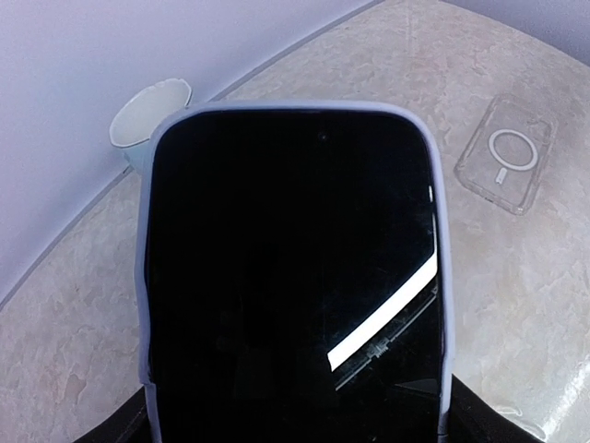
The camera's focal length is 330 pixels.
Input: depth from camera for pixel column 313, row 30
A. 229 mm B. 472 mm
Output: B
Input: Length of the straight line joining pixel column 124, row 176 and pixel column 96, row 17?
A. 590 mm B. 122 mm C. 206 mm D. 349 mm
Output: C
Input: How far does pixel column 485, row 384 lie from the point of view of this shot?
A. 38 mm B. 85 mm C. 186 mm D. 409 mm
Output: C
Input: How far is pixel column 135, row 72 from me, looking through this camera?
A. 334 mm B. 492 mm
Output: A
